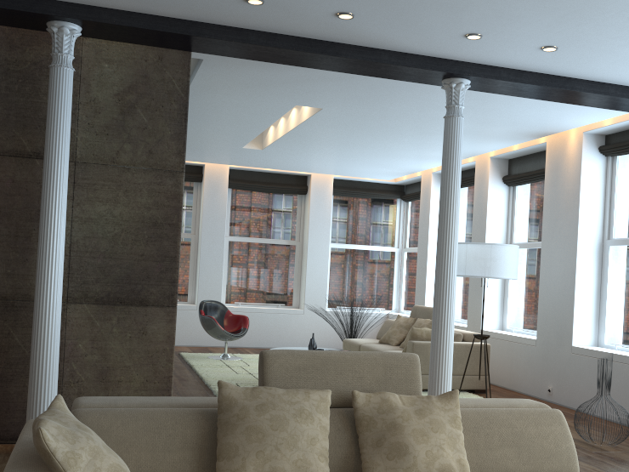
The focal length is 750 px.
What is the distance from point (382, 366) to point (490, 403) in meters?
0.66

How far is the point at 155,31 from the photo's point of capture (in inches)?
205

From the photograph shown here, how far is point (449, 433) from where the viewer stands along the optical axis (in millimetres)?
3325

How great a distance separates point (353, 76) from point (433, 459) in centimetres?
403

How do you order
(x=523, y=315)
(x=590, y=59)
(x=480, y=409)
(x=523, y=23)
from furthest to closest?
(x=523, y=315)
(x=590, y=59)
(x=523, y=23)
(x=480, y=409)

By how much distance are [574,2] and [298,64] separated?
83.2 inches

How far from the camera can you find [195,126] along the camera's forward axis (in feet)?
30.1

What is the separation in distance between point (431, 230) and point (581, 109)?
4.94 metres

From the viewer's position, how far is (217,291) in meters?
12.5

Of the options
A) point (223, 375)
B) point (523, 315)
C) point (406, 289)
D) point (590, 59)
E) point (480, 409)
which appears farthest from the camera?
point (406, 289)

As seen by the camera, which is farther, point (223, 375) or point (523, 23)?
point (223, 375)

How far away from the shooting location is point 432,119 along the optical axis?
26.2ft

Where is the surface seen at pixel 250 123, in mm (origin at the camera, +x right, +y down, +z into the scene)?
(-742, -1298, 8812)

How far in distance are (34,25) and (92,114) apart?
2.26 ft

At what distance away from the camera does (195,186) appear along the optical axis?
12.8 meters

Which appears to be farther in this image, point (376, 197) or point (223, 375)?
point (376, 197)

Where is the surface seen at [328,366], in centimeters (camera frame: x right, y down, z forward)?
(7, 61, 347)

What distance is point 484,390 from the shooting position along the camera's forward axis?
8.80 meters

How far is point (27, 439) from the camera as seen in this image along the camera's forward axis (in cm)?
297

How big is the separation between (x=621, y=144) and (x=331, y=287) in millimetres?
6489

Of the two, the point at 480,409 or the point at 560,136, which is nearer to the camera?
the point at 480,409

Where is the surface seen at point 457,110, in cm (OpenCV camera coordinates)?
(113, -99, 597)

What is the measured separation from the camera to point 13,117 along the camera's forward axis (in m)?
5.34
